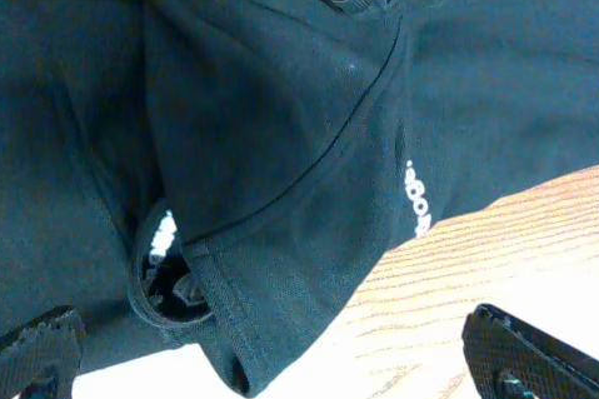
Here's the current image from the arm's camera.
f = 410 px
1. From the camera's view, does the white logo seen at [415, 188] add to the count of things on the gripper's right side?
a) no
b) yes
b
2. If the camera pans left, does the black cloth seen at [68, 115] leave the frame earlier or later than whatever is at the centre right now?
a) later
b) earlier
a
